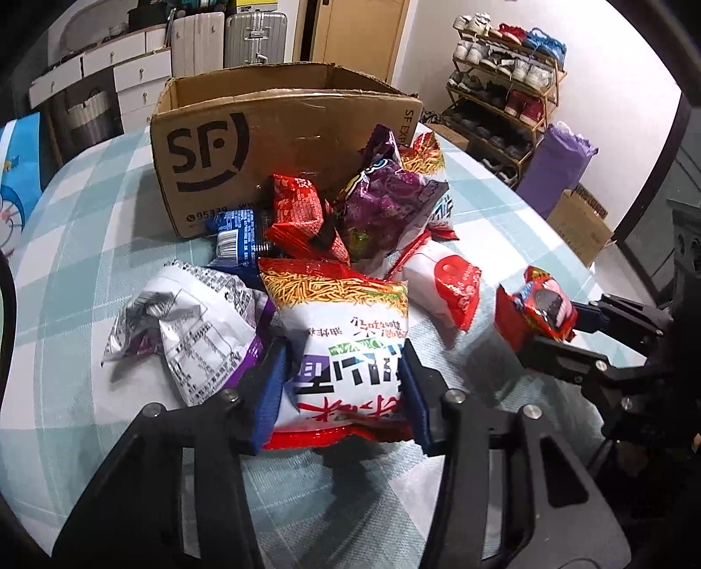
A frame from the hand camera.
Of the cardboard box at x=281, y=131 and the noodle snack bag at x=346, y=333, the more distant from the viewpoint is the cardboard box.
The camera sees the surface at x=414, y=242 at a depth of 0.174 m.
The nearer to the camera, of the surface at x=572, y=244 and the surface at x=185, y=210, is the surface at x=185, y=210.
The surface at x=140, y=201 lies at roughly 0.230 m from the camera.
